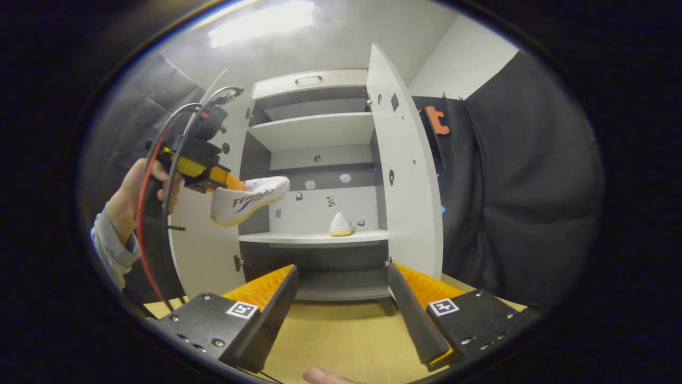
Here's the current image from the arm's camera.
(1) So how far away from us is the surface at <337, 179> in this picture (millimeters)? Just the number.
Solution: 783
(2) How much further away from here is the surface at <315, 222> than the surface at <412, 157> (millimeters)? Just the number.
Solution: 494
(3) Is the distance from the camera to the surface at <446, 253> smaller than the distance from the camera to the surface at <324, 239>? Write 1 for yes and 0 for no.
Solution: 0
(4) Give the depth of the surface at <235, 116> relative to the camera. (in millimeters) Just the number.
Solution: 444
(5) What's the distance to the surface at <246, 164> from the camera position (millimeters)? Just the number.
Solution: 570
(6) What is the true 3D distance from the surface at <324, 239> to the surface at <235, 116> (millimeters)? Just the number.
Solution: 552
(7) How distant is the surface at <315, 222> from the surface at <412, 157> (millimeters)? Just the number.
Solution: 587
